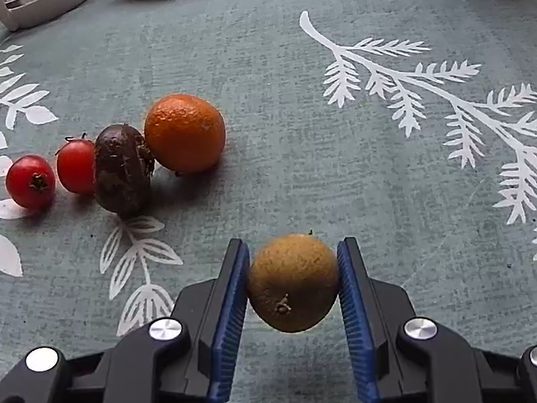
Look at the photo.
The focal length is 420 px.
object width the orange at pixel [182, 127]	1.5 in
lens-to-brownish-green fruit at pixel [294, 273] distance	4.2 in
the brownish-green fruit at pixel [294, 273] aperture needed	1.1 in
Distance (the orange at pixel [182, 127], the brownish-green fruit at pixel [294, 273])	3.9 in
